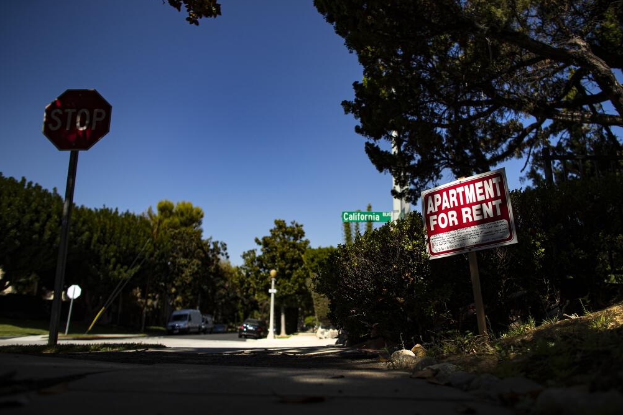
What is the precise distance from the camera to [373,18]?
30.8 ft

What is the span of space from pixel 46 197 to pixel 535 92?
27.3 metres

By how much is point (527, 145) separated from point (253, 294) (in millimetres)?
34711

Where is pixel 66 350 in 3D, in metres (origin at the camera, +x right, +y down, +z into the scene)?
(-3.88, 2.26, 6.95)

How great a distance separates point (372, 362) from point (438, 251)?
1.87 m

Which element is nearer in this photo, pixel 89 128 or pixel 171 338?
pixel 89 128

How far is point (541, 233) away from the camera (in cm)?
591

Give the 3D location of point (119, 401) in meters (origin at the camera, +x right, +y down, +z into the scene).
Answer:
(-1.18, 1.19, 2.69)

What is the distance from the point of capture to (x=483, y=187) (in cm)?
587

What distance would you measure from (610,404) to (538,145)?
1203 cm

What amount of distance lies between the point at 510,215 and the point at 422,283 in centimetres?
164

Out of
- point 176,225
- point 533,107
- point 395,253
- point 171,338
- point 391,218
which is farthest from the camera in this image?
point 176,225

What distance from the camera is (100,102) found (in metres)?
8.27

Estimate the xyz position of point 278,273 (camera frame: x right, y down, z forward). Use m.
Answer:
(-3.06, 6.21, 40.06)

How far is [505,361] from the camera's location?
3865 mm

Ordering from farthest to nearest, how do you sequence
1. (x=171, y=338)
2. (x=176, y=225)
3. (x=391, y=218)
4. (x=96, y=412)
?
(x=176, y=225) > (x=171, y=338) > (x=391, y=218) > (x=96, y=412)

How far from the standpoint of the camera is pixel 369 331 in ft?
27.2

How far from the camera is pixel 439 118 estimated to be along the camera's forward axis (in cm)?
1118

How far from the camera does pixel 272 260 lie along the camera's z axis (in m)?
40.5

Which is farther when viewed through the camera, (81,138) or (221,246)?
(221,246)

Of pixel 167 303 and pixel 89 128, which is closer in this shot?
pixel 89 128

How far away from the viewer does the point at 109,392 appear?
295 cm

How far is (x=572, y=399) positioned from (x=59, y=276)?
8032 millimetres
